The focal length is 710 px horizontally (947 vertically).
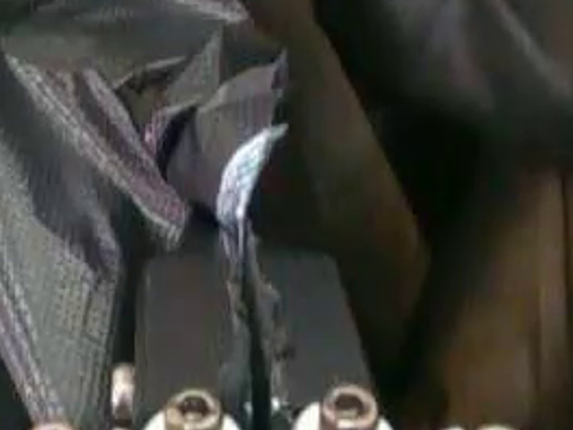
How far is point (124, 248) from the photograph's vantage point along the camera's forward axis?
5.00 inches

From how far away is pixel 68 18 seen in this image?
0.492 feet

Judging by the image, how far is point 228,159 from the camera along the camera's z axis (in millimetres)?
127

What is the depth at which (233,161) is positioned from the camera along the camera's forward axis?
12.7cm
